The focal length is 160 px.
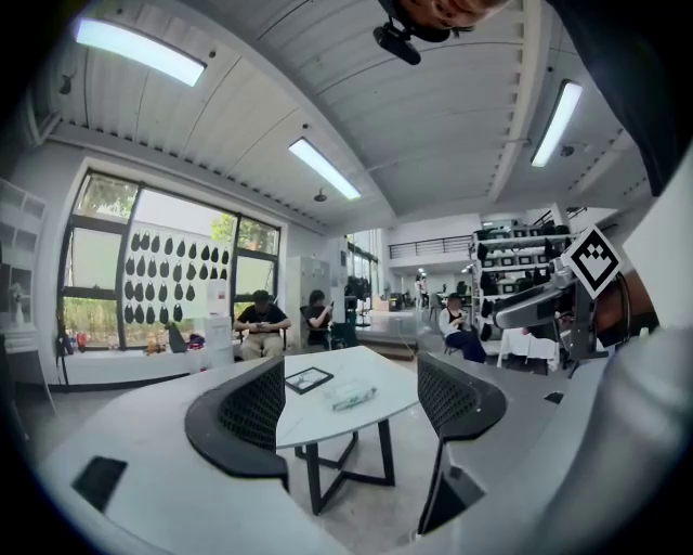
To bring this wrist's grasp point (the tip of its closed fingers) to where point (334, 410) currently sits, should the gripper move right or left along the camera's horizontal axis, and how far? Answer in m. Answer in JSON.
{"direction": "left", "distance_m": 0.066}

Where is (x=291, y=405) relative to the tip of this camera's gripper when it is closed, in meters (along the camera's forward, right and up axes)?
(0.359, -0.219, -0.409)

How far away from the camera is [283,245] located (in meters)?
3.225

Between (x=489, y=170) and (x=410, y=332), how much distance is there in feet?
10.807

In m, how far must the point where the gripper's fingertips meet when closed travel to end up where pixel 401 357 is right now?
2.902

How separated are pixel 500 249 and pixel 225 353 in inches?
179.98

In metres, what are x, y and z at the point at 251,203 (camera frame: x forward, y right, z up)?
(2.408, -1.699, 1.231)

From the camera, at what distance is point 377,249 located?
5.151 metres

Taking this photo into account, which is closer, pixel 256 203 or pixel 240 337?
pixel 240 337

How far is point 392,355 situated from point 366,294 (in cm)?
270.2

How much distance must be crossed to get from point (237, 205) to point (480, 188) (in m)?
4.195

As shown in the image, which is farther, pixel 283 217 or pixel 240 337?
pixel 283 217

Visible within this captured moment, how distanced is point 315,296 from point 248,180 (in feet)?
7.060

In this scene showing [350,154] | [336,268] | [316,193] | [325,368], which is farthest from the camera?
[336,268]

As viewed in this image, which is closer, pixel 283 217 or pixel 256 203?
pixel 256 203

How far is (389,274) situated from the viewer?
5.364 meters

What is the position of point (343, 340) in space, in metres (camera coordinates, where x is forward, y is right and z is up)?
(2.316, -0.113, -0.970)

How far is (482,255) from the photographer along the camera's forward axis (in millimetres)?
2050

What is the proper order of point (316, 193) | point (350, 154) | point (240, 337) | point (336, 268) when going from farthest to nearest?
point (336, 268), point (316, 193), point (240, 337), point (350, 154)

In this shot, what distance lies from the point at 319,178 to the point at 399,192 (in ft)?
4.571

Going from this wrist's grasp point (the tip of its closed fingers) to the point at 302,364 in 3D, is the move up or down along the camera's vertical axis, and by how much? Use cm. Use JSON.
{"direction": "down", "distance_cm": 45.3}

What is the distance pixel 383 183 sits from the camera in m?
2.449

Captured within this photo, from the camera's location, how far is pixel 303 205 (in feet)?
10.129

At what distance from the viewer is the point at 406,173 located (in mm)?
2175

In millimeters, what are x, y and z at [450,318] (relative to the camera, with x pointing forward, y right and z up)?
(2103, 1429, -616)

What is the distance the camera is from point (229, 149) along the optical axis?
1.432 m

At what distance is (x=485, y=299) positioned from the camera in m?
1.962
